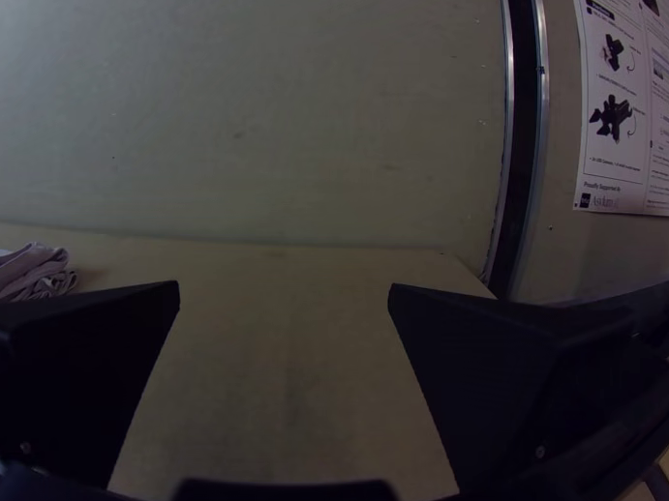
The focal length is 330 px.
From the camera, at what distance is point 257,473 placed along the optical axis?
181mm

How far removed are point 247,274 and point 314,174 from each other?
0.677 ft

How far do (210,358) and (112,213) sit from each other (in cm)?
43.5

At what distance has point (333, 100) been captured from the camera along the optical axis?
508 millimetres

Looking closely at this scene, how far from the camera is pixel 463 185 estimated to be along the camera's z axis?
1.895ft

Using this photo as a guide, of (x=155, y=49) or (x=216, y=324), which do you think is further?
(x=155, y=49)

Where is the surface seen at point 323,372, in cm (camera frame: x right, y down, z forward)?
(-0.7, 11.1, 28.7)

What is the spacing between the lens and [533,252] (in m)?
0.630

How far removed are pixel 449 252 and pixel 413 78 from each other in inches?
12.87

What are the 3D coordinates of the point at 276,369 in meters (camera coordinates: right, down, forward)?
(-0.049, 0.109, 0.284)

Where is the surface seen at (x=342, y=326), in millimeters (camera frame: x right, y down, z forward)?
(10, 83, 359)

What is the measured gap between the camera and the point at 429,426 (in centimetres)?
23.1

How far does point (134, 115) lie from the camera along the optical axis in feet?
1.574

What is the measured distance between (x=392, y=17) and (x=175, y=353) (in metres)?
0.588

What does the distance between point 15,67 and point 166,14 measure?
41.1cm

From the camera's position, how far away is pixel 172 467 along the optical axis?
0.168m

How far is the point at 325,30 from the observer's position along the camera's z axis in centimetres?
46.4

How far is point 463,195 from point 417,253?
0.142 m

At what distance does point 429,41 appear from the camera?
1.582 ft

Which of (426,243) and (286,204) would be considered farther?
(426,243)

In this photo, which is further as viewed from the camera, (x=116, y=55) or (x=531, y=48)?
(x=531, y=48)
